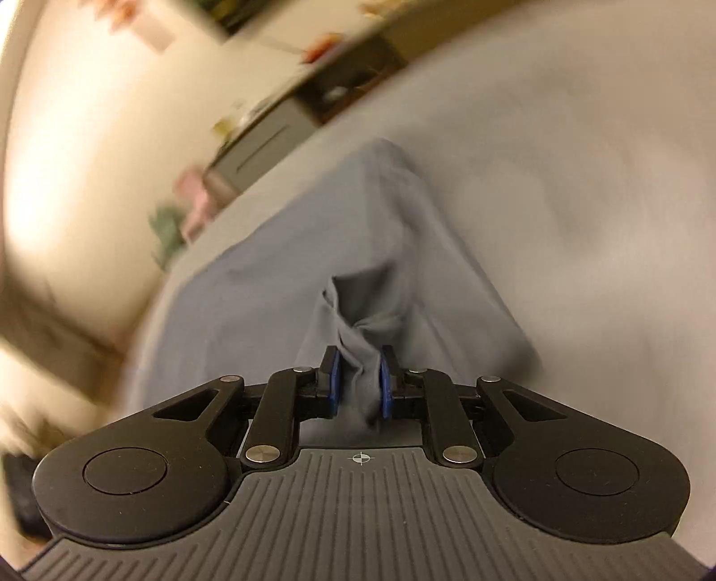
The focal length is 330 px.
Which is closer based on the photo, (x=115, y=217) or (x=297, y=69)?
(x=297, y=69)

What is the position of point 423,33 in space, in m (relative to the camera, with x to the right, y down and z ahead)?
(0.234, -1.040, 1.068)

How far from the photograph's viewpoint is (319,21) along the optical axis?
128.0cm

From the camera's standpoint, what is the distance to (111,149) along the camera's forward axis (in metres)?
1.745

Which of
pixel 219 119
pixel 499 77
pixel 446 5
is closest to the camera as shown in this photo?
pixel 499 77

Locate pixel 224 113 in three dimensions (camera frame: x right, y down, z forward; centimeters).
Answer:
(-84.3, -102.8, 166.9)

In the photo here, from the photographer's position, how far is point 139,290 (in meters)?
2.965

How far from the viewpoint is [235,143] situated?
1.508 m

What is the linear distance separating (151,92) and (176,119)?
0.271m

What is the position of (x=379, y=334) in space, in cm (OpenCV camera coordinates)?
(0.6, 2.1, 14.7)

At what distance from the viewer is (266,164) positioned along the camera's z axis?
1607mm

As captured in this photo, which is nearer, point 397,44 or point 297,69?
point 397,44

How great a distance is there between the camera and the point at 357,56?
53.22 inches

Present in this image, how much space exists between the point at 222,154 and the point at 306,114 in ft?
1.699

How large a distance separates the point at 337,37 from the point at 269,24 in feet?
1.298

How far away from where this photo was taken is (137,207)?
2.161m

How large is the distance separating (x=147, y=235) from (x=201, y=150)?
1.054m

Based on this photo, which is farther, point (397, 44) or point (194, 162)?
point (194, 162)

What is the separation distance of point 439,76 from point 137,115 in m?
2.201

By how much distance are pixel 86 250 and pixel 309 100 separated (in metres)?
2.857

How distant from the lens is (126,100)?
148.7cm

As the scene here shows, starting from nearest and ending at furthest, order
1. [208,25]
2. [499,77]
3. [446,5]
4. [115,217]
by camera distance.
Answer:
[499,77], [446,5], [208,25], [115,217]

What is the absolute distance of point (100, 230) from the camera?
2.327m
